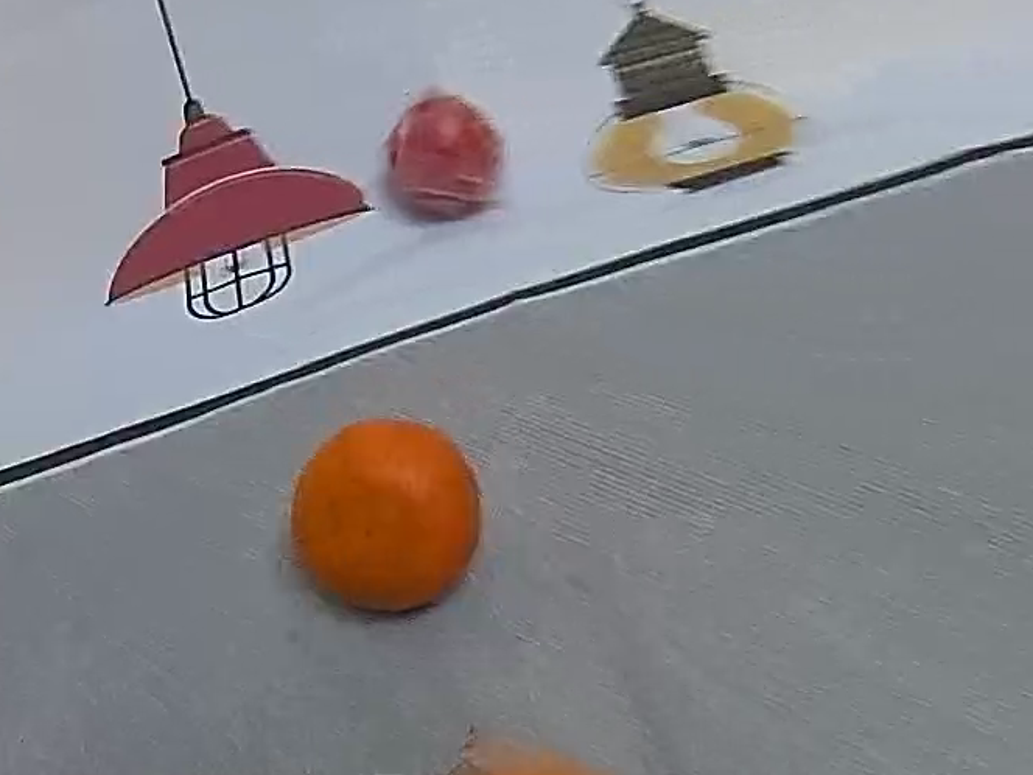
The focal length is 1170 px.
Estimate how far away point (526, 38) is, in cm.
32.6
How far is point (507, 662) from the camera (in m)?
0.223
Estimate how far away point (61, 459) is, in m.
0.287
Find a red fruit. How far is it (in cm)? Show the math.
Position in the image: (448, 154)
Opposite edges: (386, 155), (501, 155)
Span in pixels = 501 − 386 = 115 px
Real span ≈ 3.1 cm
Distance from the camera = focal length × real span ÷ span in pixels = 1170 × 3.1 ÷ 115 = 31.5 cm
